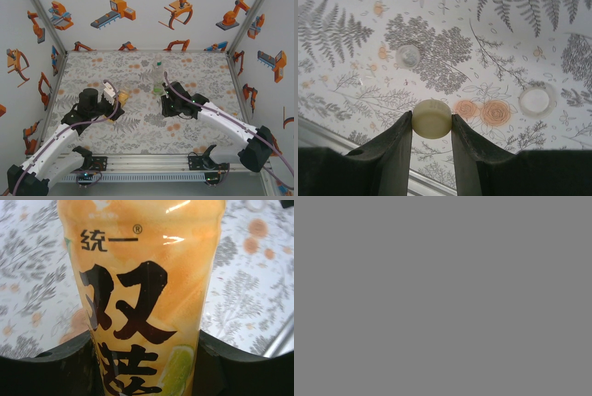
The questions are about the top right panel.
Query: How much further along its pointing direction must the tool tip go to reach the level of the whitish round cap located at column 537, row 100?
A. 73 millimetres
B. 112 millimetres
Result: A
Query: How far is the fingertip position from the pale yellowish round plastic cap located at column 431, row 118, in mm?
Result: 15 millimetres
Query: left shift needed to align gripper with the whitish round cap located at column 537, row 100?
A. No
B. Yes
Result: A
